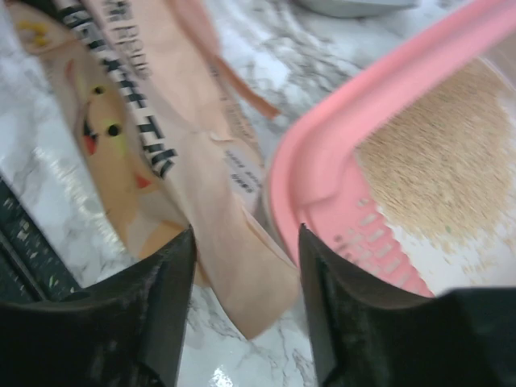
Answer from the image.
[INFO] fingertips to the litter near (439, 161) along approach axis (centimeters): 15.6
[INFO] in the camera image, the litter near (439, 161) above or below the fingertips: above
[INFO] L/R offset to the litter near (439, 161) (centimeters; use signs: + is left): -19.5
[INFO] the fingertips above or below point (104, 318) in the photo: above
